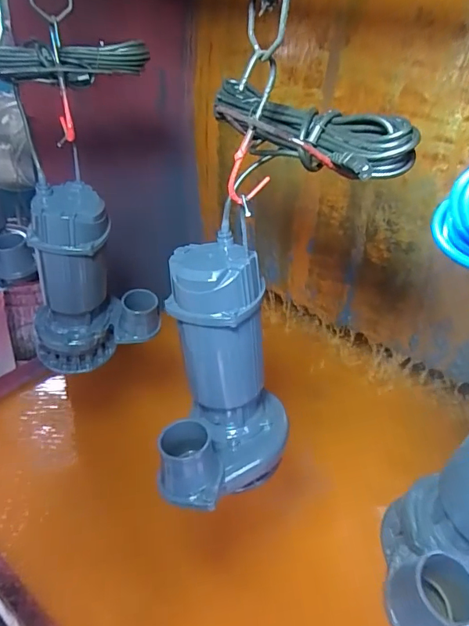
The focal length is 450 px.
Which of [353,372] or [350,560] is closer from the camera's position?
[350,560]

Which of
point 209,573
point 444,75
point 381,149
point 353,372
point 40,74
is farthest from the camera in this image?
point 353,372

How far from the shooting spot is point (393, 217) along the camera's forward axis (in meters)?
1.226

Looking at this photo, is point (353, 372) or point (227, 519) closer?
point (227, 519)

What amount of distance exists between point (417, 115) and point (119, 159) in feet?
3.366

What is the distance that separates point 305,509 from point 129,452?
0.508 metres

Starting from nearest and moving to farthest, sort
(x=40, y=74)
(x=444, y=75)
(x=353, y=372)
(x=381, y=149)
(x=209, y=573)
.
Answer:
(x=381, y=149) < (x=40, y=74) < (x=444, y=75) < (x=209, y=573) < (x=353, y=372)

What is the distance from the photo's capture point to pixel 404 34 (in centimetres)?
102.8

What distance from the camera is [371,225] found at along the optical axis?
1287mm

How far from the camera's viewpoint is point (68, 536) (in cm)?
118.3

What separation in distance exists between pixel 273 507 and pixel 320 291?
660mm

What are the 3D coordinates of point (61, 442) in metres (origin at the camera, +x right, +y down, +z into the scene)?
(-0.493, 0.363, 1.403)

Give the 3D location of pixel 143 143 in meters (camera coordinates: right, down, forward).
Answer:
(-0.324, -0.613, 1.574)

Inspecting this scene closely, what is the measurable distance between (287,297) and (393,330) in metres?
0.384

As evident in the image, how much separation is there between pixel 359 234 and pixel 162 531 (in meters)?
0.945

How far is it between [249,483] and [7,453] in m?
0.933

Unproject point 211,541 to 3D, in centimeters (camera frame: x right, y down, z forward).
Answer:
(-4.9, 54.3, 117.7)

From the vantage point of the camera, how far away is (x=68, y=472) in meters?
1.332

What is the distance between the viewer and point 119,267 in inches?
79.60

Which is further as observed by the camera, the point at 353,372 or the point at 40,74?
the point at 353,372

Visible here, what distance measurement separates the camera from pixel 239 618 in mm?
1099

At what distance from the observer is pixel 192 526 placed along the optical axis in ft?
3.889

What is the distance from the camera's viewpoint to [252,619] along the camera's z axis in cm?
110.0
